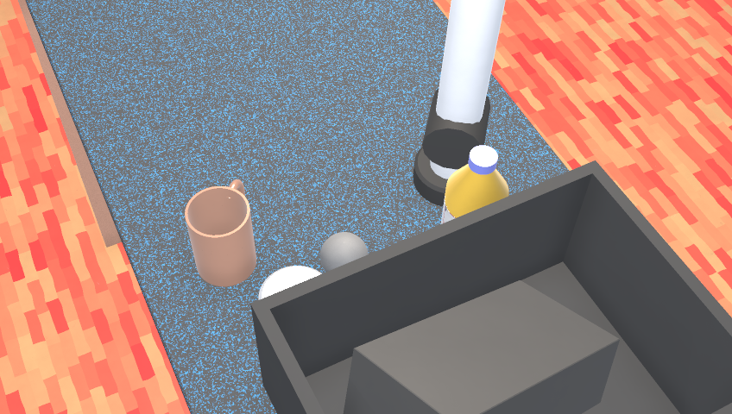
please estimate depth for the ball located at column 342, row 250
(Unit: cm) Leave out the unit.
105.2

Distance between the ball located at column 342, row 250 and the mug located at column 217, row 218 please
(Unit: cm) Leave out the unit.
15.8

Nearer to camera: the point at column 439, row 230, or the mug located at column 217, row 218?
point at column 439, row 230

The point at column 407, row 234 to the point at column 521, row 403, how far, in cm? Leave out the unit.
35.9

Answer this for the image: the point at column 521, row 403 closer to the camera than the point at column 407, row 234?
yes

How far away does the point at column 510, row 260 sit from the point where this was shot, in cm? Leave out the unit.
104.0

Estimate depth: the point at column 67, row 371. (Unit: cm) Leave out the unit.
174.9

